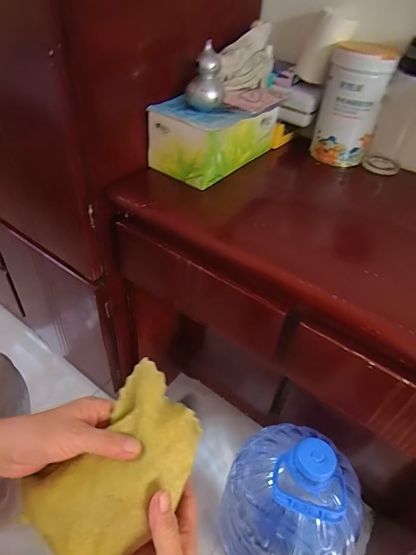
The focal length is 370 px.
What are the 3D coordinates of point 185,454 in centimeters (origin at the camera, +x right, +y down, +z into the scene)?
(-2.2, 17.9, 37.0)

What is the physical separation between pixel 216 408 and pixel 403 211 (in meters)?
0.725

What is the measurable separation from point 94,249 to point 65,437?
0.415m

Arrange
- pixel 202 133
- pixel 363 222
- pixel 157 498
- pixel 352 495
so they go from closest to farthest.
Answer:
pixel 157 498 < pixel 202 133 < pixel 352 495 < pixel 363 222

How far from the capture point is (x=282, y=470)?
629 millimetres

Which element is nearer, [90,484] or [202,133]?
[90,484]

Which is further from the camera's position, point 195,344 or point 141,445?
point 195,344

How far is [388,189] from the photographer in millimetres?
769

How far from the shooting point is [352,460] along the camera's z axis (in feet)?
3.507

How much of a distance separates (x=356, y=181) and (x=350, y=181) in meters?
0.011

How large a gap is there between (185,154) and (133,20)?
230 millimetres

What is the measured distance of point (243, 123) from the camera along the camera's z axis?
2.036ft

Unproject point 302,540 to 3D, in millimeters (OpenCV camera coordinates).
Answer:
(155, 429, 597)

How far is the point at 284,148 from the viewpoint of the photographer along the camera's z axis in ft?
2.654

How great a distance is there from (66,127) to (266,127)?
711 mm

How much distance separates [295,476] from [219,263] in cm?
37.3

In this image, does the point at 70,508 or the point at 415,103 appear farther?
the point at 415,103

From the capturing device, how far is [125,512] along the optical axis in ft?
1.101

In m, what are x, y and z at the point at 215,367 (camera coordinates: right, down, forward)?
(0.022, 0.259, 1.055)

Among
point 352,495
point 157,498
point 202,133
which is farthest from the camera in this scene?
point 352,495

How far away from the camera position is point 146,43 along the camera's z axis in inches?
27.01

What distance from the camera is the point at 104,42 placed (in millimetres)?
630

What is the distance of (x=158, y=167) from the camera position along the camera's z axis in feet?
2.128
